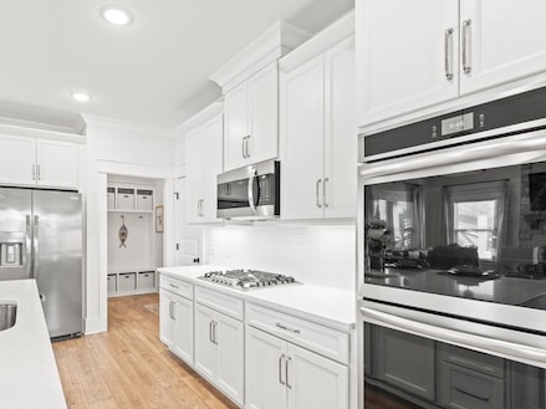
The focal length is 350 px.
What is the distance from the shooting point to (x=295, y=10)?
2.38 metres

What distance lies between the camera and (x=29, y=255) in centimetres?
363

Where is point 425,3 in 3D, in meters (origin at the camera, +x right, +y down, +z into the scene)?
(0.56, -0.74, 1.39)

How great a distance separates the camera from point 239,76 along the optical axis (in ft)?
9.76

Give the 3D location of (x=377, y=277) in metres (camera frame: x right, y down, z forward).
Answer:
(0.43, 0.31, 1.51)

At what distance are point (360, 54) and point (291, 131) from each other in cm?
90

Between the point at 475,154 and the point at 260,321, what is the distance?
1.56 m

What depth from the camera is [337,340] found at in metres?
1.72

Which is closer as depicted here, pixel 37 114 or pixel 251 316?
pixel 251 316

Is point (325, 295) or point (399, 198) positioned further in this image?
point (325, 295)

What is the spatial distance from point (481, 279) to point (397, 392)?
0.59 metres

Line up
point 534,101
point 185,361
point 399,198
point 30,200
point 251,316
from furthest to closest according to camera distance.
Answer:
point 30,200, point 185,361, point 251,316, point 399,198, point 534,101

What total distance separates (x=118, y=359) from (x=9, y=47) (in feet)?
9.74

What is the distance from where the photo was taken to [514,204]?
1.13 metres

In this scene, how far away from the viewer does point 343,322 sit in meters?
1.68

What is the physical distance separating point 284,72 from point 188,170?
174 centimetres

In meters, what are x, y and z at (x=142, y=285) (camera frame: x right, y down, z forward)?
(-2.68, 1.65, 6.72)

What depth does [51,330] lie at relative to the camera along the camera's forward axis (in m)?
3.73

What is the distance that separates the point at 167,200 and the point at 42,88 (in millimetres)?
2124

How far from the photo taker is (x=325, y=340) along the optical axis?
178cm

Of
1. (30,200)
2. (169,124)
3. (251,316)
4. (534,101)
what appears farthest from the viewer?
(169,124)

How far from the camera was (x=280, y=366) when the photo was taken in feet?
6.71

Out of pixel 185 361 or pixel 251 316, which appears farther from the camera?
pixel 185 361
